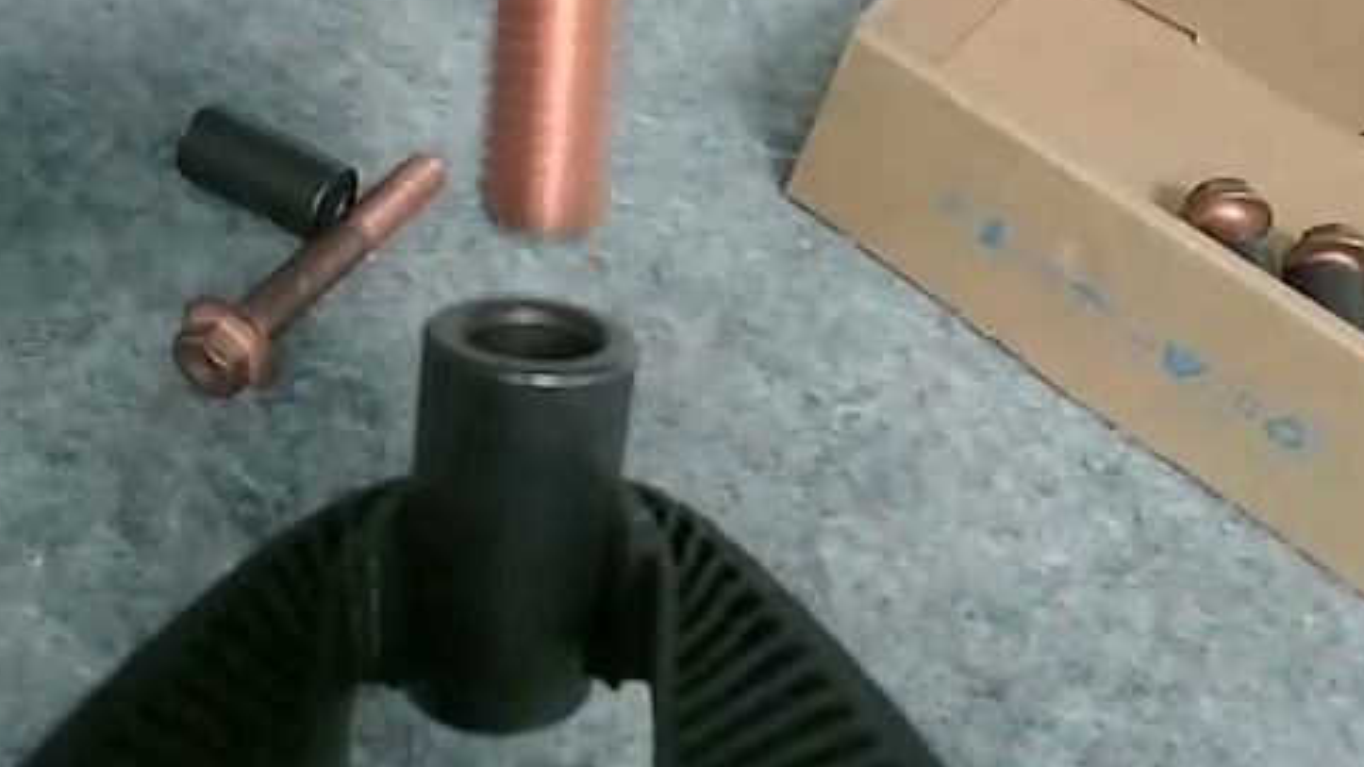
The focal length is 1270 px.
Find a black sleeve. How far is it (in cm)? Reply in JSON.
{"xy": [522, 485], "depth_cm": 10.9}
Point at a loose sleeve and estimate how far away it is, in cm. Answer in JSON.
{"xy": [267, 168], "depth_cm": 26.2}
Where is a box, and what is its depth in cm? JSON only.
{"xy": [1054, 304], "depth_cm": 26.7}
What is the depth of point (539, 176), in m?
0.11
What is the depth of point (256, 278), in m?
0.26
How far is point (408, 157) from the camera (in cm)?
28.8
